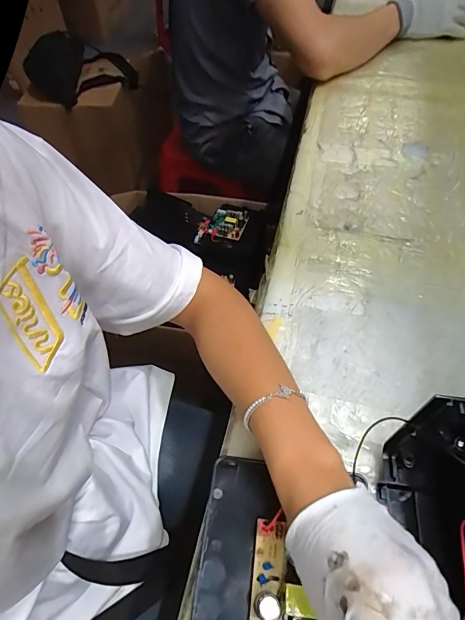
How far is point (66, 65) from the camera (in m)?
1.034
